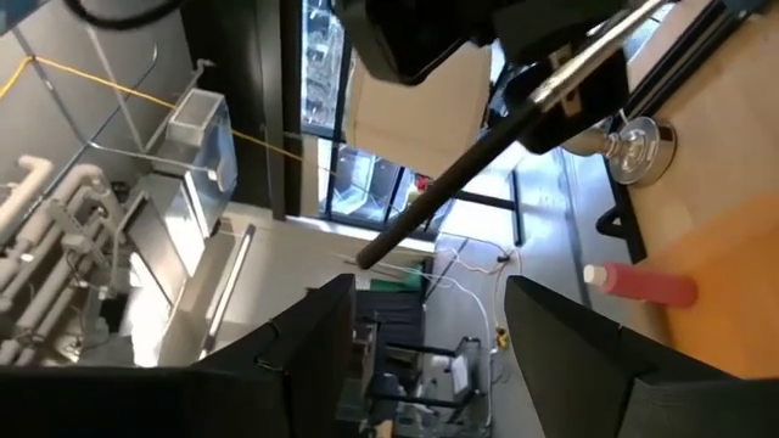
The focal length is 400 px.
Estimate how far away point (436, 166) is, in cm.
64.6
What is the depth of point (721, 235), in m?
0.563
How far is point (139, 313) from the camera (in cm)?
296.3
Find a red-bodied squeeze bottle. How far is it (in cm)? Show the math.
Pixel: (623, 280)
Edges: (583, 272), (696, 295)
Size in the image = √((696 − 583)² + (295 − 272)²) = 115 px
Real size ≈ 17.1 cm
Depth = focal length × real size ÷ size in the image = 400 × 17.1 ÷ 115 = 59.5 cm
